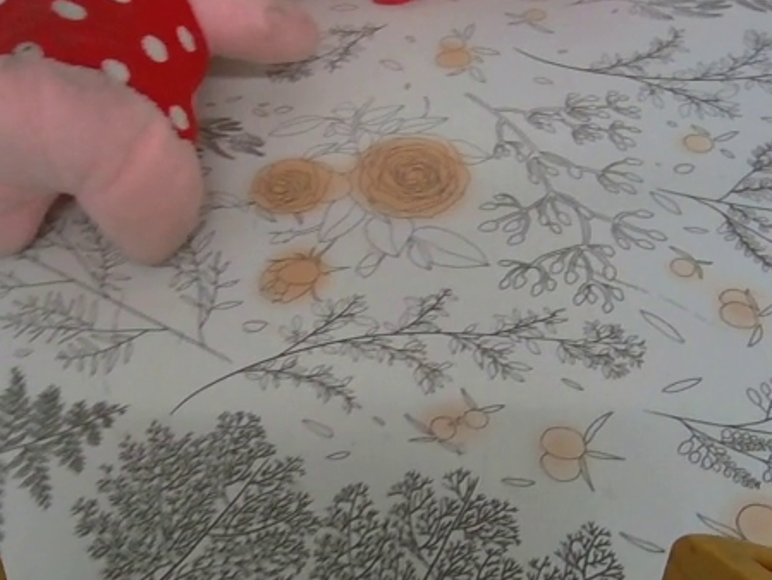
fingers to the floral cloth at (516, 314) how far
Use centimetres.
About 12.3 centimeters
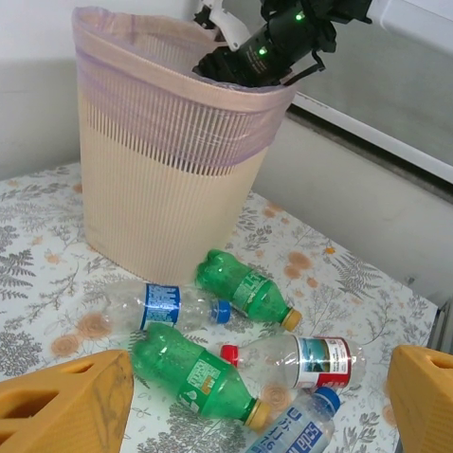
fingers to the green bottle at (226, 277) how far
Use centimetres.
About 43.7 centimeters
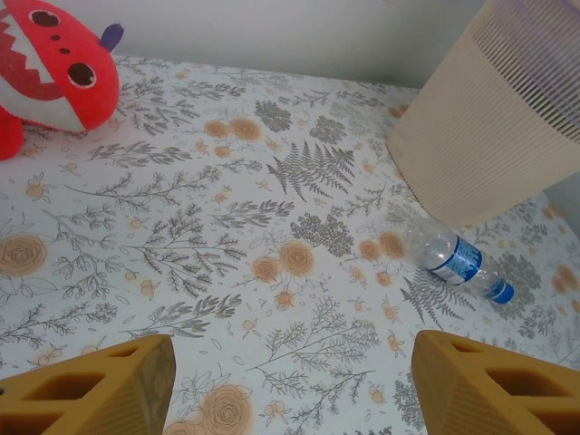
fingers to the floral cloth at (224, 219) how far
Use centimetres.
About 31.3 centimeters
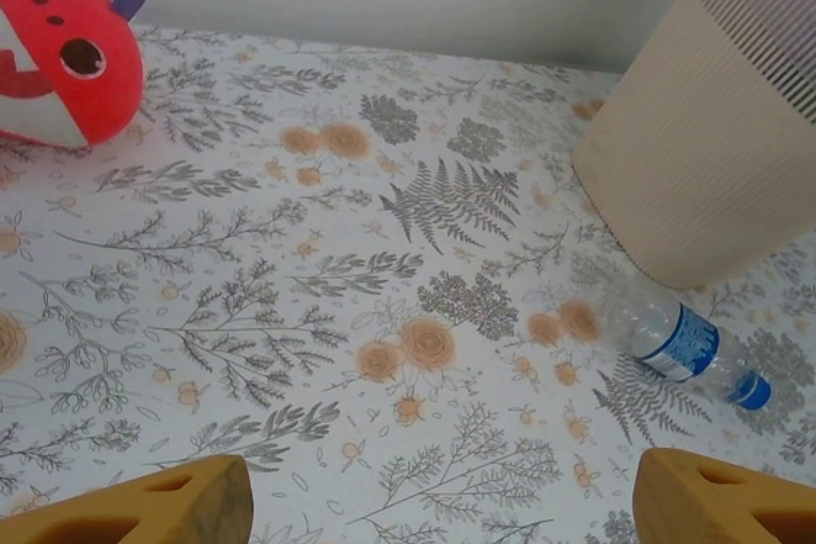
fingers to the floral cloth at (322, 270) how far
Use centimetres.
About 33.0 centimeters
